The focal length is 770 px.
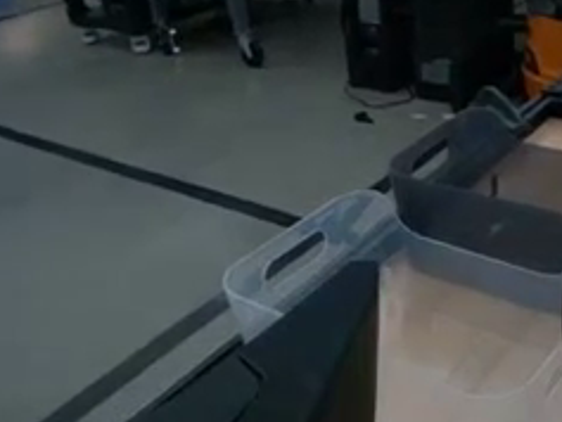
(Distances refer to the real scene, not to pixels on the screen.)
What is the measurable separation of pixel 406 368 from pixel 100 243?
206.6 cm

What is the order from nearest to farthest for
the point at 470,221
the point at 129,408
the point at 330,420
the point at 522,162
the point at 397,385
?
the point at 330,420 → the point at 397,385 → the point at 470,221 → the point at 522,162 → the point at 129,408

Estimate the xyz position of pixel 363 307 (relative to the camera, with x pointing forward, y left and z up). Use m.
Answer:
(0.089, -0.010, -0.011)

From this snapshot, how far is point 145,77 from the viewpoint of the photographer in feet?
12.59

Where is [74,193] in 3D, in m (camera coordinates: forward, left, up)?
(2.793, 0.690, 0.065)

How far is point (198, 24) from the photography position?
451.6 cm

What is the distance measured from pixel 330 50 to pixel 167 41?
893mm

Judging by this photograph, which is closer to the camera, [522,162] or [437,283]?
[437,283]

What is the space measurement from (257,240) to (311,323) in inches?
88.56

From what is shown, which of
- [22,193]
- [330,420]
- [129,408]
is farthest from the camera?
[22,193]

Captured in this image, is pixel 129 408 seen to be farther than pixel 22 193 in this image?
No

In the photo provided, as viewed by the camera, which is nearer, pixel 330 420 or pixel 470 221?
pixel 330 420

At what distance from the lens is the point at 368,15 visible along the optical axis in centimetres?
320.8

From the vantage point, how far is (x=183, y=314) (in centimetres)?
204.9

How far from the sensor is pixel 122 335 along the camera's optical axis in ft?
6.58

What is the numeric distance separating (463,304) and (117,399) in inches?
55.10

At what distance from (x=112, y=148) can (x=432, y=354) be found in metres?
2.76

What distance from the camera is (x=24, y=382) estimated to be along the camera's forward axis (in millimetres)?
1905

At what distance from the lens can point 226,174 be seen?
9.081ft

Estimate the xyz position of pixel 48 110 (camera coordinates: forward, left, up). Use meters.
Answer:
(3.581, 0.999, 0.448)

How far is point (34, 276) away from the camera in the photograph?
2.33m

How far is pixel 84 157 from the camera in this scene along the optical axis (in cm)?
306.3

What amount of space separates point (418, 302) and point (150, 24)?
13.016ft
